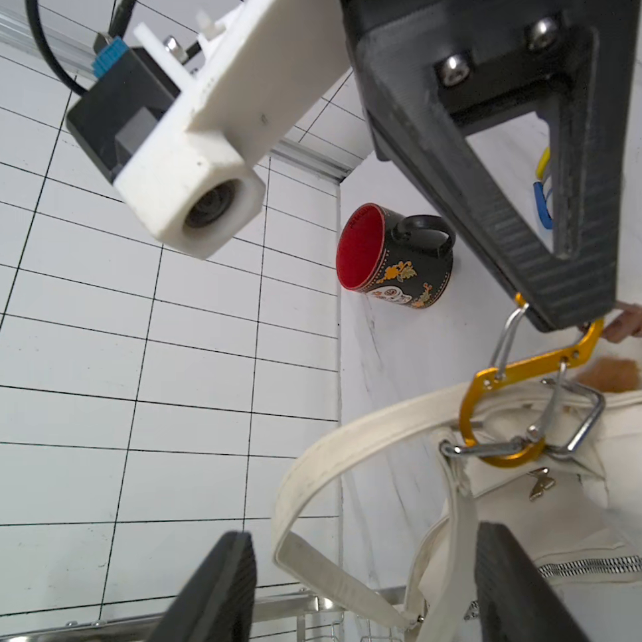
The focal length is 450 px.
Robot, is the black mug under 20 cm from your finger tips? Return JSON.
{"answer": false}

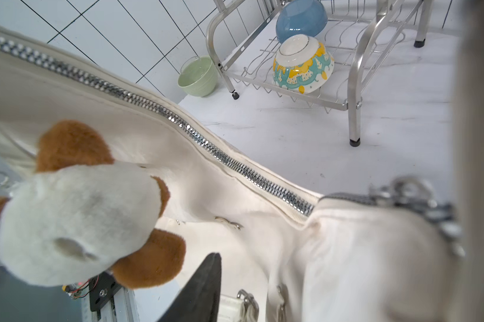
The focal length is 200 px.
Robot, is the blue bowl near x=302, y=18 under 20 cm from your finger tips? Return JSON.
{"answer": false}

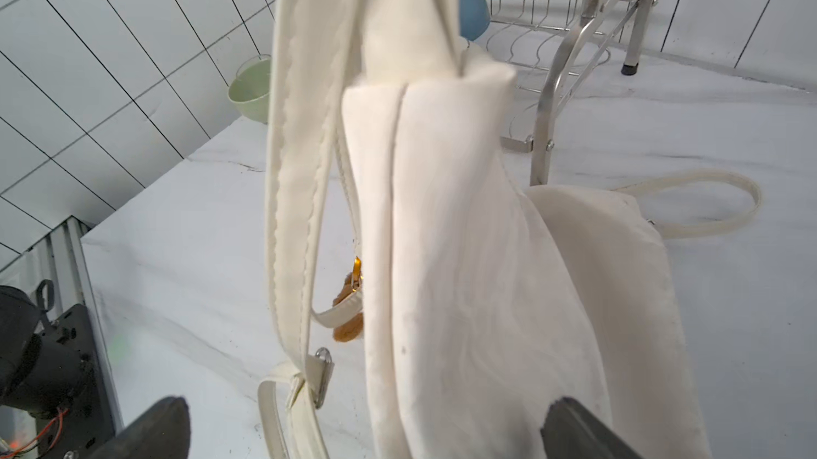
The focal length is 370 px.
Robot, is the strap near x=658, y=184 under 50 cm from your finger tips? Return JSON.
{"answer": true}

